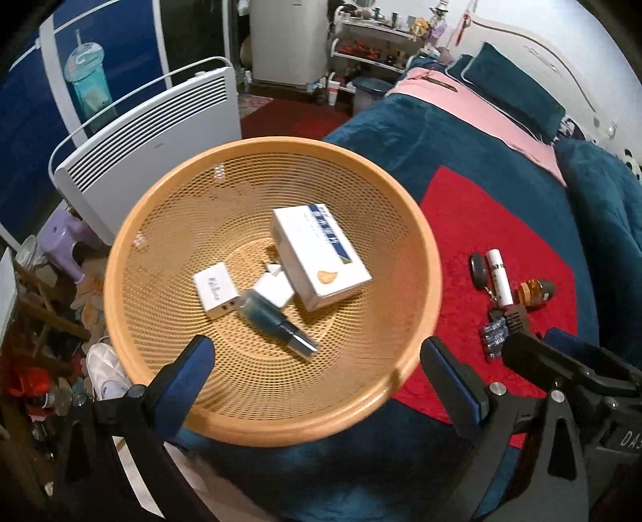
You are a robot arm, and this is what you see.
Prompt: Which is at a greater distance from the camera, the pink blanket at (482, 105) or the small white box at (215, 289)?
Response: The pink blanket

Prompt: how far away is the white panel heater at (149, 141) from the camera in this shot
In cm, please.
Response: 61 cm

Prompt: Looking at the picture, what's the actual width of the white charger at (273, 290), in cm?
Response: 4 cm

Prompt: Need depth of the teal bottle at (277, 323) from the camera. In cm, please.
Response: 22 cm

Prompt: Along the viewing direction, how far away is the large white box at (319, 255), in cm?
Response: 22 cm

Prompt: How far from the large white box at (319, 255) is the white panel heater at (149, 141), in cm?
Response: 81 cm

